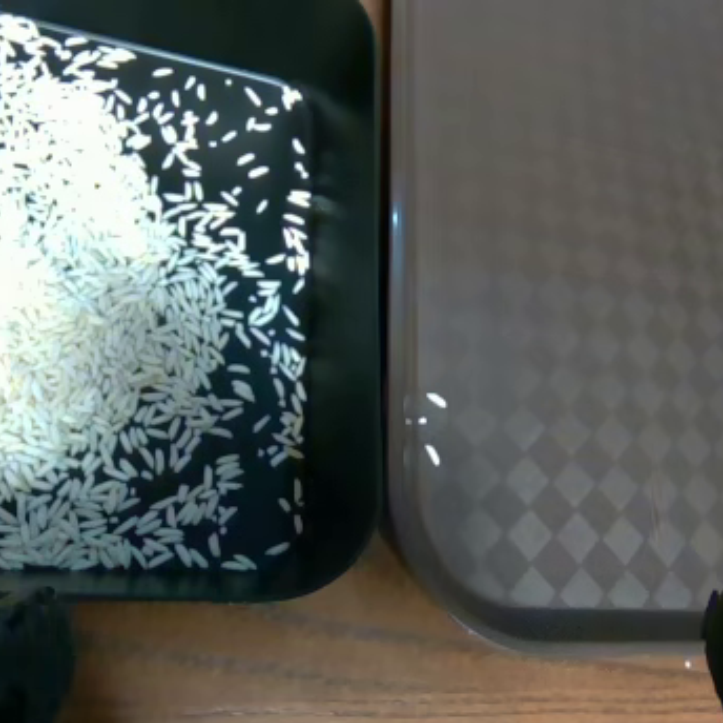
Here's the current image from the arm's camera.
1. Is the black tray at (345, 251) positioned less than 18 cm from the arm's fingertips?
Yes
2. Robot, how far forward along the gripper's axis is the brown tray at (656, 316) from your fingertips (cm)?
18
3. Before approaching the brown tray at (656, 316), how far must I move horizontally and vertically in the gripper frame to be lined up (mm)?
106 to the right, then 23 down
